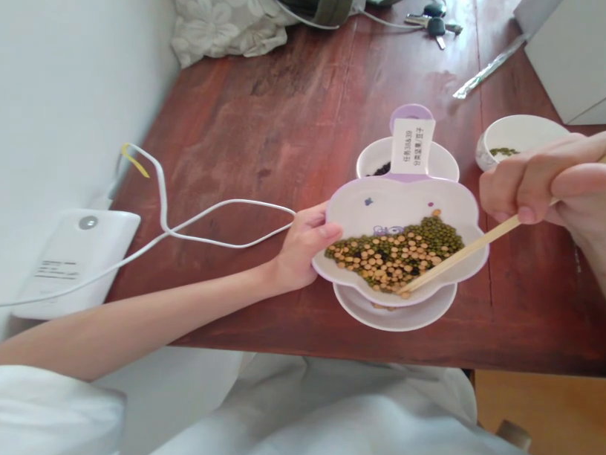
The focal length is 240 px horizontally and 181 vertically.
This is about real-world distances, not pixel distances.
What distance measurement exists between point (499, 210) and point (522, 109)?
36.0cm

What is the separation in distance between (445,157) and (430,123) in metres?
0.124

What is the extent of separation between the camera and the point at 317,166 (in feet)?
1.055

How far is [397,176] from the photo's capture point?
161mm

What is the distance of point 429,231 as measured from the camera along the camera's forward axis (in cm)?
20.0

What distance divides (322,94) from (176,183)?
274 millimetres

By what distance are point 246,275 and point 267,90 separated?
0.357 meters

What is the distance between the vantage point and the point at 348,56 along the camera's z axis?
1.192 ft

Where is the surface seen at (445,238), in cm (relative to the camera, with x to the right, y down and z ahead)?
(13.2, 1.4, 19.9)

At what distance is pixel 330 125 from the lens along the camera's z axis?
0.336 m

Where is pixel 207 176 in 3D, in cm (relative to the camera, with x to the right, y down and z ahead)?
(-12.2, -9.0, 34.0)

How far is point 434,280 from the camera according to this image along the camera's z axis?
18.7cm

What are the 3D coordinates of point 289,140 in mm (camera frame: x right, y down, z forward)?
(-17, -165, 337)

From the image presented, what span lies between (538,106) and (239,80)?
18.94 inches

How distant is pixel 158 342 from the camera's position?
26.8cm

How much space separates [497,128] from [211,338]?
1.512 feet

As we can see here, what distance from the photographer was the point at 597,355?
0.708 ft

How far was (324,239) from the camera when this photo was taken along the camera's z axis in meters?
0.167
